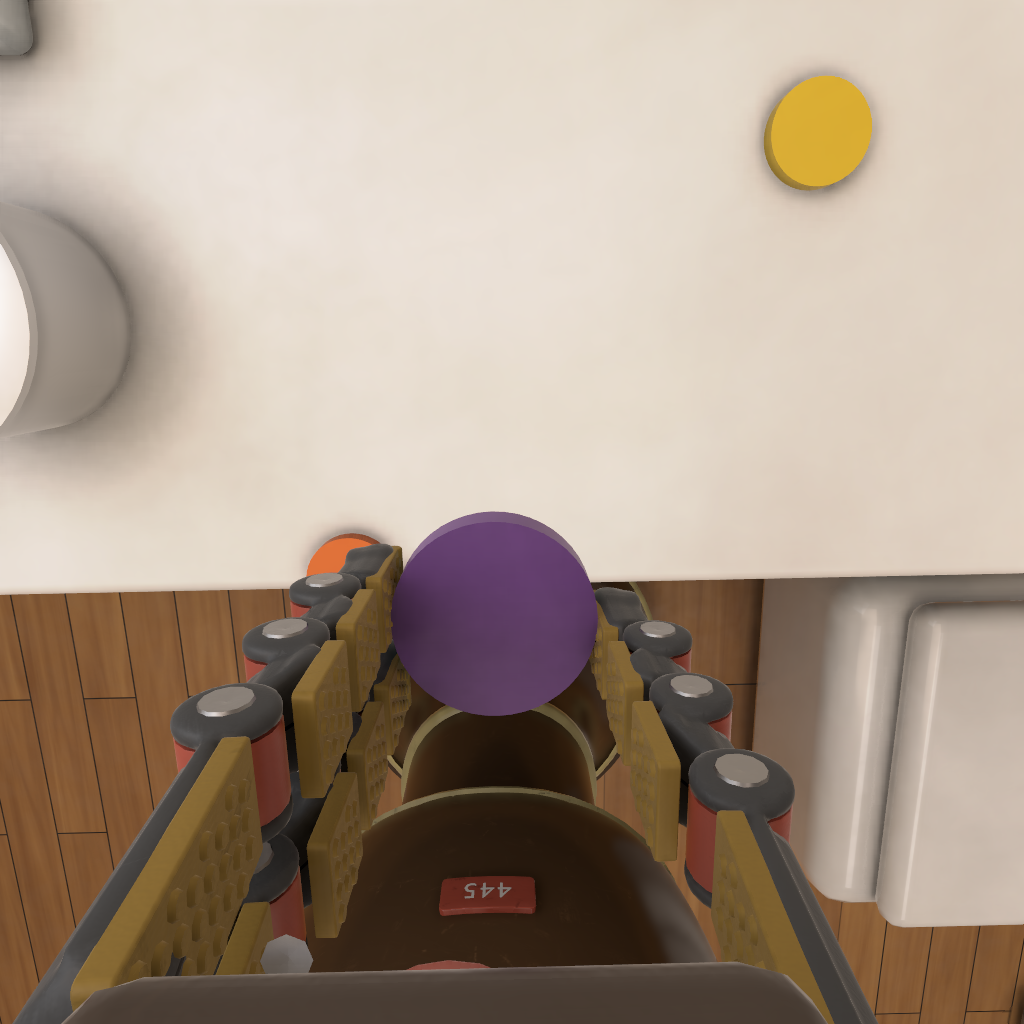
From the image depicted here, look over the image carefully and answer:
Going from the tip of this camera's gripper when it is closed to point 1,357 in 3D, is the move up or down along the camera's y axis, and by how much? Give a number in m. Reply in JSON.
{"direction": "up", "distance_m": 0.095}

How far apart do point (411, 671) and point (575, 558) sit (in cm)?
4.7

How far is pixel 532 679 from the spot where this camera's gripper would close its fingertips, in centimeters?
1.1

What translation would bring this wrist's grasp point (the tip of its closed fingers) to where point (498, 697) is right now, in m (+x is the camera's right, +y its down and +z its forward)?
(0.001, 0.010, 0.003)

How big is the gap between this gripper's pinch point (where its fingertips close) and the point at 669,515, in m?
0.24

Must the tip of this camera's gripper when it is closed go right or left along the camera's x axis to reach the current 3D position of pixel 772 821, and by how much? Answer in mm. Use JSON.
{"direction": "right", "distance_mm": 40}

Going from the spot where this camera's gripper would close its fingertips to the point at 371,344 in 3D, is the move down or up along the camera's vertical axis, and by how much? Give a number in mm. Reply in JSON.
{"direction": "up", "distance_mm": 121}

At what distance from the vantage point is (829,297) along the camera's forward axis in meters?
0.36

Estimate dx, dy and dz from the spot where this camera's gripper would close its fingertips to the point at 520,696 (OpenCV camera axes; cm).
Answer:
(0.6, 1.0, 0.3)

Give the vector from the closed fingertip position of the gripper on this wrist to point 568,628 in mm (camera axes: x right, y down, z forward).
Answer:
(17, -7, -1)

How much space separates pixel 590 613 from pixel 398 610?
4.4cm

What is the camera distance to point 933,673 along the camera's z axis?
92.3 cm

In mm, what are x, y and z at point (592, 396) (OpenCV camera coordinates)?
(43, -61, 375)

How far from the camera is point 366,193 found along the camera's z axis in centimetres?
35.0

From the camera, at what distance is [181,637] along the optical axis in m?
1.32

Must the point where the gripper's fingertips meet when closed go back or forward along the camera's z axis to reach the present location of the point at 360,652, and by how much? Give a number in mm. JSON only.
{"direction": "back", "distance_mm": 33}

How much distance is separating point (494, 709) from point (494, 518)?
0.05 m

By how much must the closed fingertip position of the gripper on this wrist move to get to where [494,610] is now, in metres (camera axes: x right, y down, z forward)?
(0.000, -0.011, -0.002)

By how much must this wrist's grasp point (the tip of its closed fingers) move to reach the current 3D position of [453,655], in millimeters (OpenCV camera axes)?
(-10, 0, 0)

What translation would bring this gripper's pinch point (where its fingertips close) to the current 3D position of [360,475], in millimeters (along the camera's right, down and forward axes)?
(-78, -54, 218)
